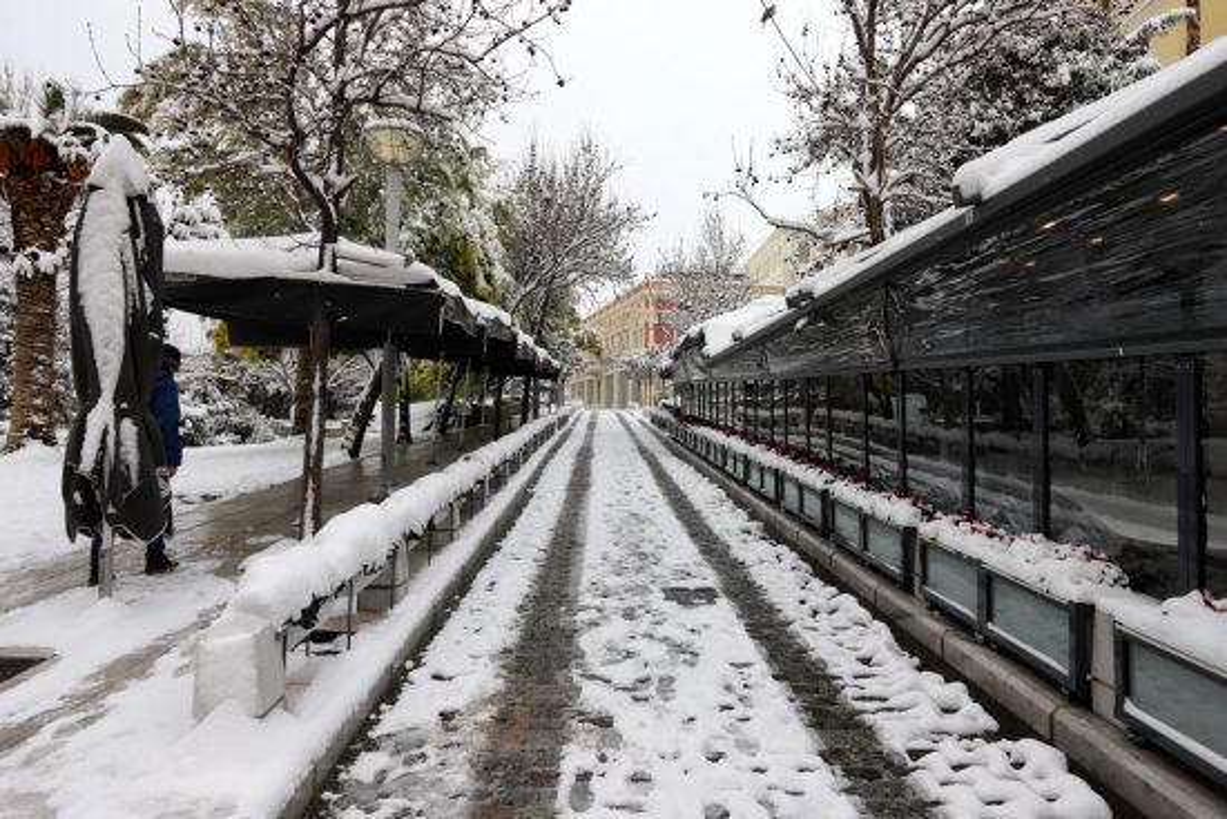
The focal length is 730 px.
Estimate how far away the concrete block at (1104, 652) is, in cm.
368.2
